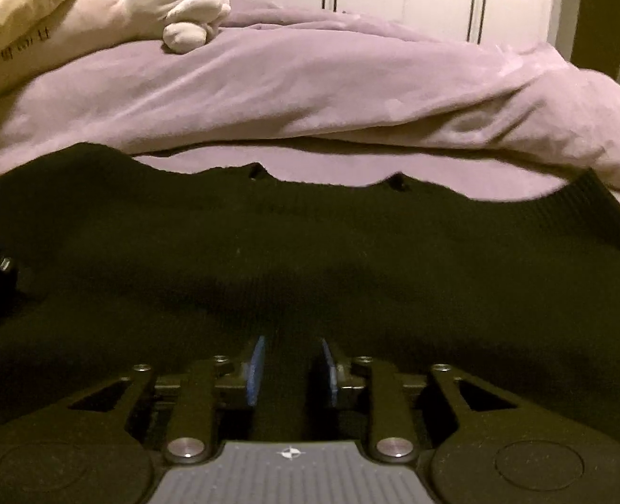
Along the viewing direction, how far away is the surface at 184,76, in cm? 40.8 centimetres
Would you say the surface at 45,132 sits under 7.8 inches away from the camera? no
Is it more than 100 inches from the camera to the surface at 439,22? no
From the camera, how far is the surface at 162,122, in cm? 39.2 centimetres
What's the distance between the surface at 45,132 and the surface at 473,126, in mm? 588 millimetres
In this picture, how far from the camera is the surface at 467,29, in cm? 153.5 centimetres
